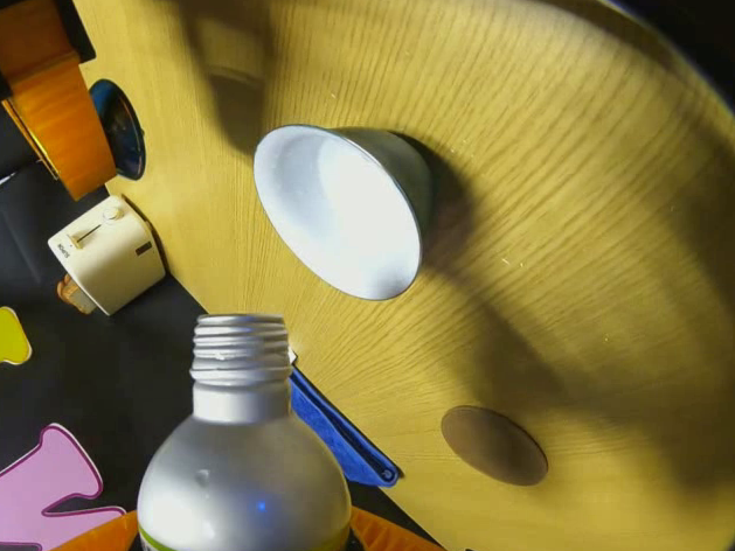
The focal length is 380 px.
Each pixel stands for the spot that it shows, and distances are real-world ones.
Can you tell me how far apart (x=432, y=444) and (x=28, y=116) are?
43.0cm

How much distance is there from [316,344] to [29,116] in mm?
362

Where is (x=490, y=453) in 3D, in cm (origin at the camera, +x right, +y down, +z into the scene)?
(12.0, 16.4, 28.4)

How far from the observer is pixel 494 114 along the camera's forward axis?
13.5 centimetres

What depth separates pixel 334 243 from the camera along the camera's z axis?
18.4cm

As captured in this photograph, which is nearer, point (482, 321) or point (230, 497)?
point (230, 497)

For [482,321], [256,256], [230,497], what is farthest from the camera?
[256,256]

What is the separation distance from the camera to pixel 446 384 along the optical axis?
0.277 meters

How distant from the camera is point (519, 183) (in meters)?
0.149

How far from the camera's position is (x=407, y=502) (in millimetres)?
498

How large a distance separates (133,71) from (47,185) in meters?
0.462

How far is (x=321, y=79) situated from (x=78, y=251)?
0.521 metres

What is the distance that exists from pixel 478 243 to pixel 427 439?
0.262 meters

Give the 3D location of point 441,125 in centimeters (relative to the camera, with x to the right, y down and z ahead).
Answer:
(3.8, -7.6, 15.6)

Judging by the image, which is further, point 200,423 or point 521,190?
point 521,190

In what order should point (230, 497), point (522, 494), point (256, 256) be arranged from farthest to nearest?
point (256, 256), point (522, 494), point (230, 497)

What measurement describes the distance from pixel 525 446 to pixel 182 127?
41.7 centimetres

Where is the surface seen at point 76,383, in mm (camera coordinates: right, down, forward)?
(-459, 187, 439)

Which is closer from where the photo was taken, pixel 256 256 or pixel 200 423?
pixel 200 423

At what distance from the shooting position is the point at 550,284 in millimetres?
167

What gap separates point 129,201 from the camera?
0.561m

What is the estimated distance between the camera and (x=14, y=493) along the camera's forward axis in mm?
258

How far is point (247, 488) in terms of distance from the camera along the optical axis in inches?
2.82
